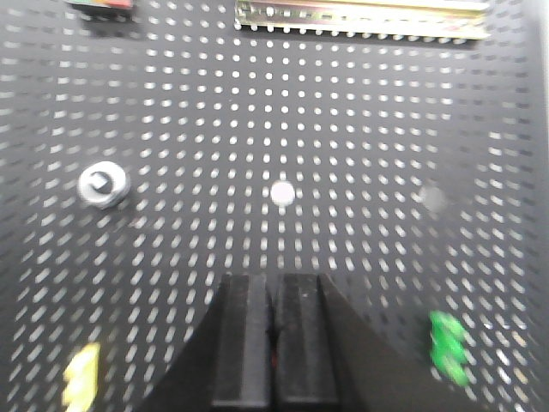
If the knob started tipping sideways toward the green fitting, which side of the knob, right or left as the camera sees it, would need a brace? Format: JSON
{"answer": "right"}
Viewed from the camera, which direction does the knob move if it trades places with the green fitting: right or left? Format: JSON
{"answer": "right"}
